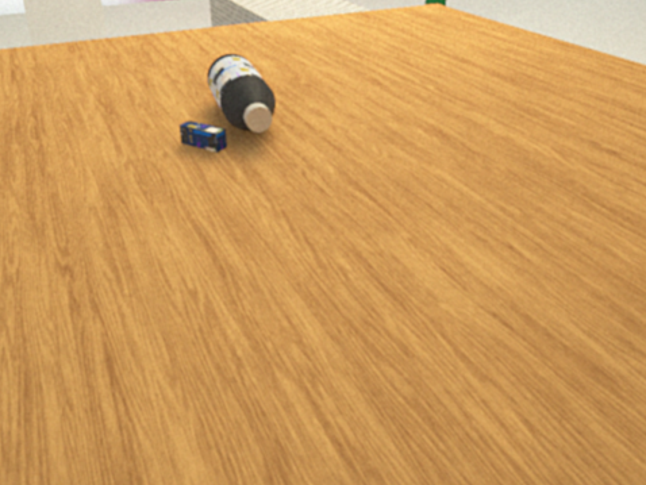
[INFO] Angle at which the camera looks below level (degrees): 31°
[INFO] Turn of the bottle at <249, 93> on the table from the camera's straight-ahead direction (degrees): 18°
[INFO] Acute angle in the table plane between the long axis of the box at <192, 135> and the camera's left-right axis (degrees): 31°
